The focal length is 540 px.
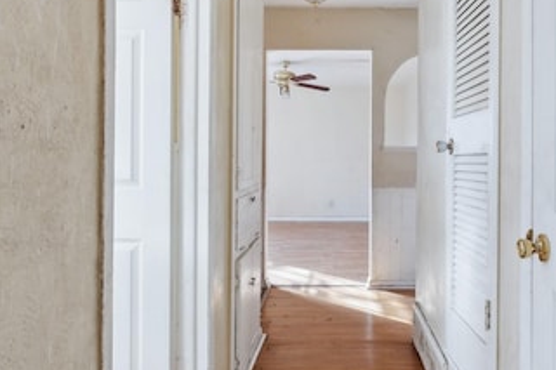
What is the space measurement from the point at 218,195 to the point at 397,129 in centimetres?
573

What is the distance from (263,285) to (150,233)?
2.62 m

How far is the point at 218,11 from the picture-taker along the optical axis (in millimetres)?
2181

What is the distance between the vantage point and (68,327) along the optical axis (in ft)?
3.40

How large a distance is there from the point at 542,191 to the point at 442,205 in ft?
4.51

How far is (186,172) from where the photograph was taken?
205 cm

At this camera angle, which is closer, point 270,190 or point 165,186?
point 165,186

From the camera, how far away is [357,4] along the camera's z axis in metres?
4.57

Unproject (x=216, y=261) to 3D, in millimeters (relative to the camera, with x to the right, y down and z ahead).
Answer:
(-235, 303, 2197)

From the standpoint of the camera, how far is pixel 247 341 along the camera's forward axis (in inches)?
115

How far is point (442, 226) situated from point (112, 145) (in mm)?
1751

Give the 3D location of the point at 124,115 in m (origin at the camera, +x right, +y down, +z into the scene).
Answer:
(-0.54, -0.25, 2.03)

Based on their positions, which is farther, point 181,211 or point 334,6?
point 334,6

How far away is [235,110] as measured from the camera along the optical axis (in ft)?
8.27

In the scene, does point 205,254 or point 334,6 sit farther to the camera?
point 334,6

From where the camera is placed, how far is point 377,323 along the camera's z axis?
3709 mm

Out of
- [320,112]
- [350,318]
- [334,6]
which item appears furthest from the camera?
[320,112]

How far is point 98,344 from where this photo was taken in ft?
3.79

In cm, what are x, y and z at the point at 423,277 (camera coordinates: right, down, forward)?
(88, 55, 316)

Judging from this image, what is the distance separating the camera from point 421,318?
3063 mm

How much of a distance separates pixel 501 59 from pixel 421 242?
184 centimetres

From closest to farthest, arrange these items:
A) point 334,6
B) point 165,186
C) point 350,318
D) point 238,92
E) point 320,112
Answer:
point 165,186
point 238,92
point 350,318
point 334,6
point 320,112

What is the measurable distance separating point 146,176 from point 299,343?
178 cm
